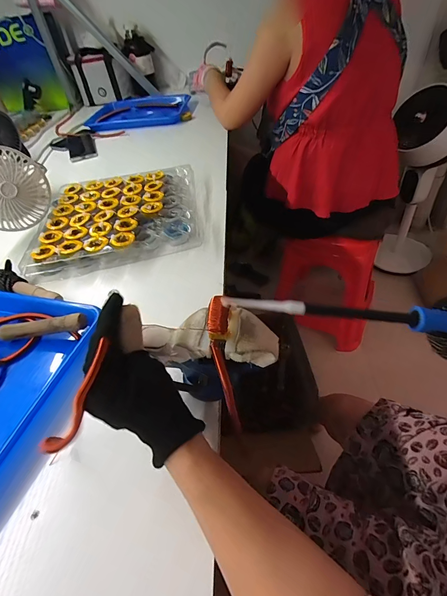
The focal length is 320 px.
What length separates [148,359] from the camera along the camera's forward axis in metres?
0.275

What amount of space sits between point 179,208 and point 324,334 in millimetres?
860

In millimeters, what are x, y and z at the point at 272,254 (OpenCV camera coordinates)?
(249, -217, 1623)

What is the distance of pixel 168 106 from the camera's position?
44.60 inches

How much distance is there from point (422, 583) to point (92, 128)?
1269mm

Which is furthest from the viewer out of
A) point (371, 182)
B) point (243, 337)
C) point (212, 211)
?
point (371, 182)

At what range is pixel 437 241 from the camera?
1.479 metres

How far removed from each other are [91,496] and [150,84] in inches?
52.05

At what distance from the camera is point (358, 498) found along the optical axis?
62.6cm

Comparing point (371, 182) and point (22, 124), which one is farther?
point (22, 124)

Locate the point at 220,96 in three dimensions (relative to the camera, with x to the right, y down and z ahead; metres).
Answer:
(-0.010, -0.562, 0.898)

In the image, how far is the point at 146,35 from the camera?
4.070 ft

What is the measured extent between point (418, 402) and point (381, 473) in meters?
0.756

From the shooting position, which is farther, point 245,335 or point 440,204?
point 440,204

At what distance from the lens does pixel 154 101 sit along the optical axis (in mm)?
1158

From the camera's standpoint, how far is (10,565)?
27.5 centimetres

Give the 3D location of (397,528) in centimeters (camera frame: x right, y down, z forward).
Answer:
(23.2, 30.7, 43.0)

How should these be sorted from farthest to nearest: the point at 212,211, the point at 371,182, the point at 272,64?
the point at 371,182 → the point at 272,64 → the point at 212,211

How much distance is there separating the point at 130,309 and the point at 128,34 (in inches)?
52.00

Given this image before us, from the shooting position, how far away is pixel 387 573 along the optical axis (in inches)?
15.25

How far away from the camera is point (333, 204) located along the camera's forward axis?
95.0 cm

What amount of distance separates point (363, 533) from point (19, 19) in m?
1.658

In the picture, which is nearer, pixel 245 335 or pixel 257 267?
pixel 245 335
